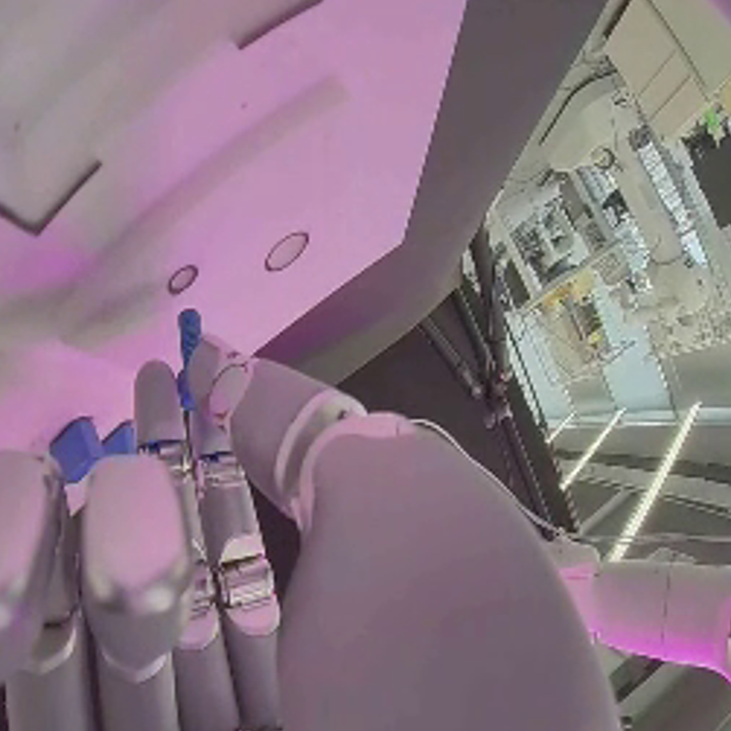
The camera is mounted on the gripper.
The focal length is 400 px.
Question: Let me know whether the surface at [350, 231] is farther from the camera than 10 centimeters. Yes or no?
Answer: yes

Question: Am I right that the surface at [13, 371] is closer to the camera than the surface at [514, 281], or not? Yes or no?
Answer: yes

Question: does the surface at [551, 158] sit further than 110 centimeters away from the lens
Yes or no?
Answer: yes

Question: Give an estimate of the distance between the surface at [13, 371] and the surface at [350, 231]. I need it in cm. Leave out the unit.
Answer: 16.3

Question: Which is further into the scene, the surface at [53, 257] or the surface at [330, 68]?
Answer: surface at [330, 68]

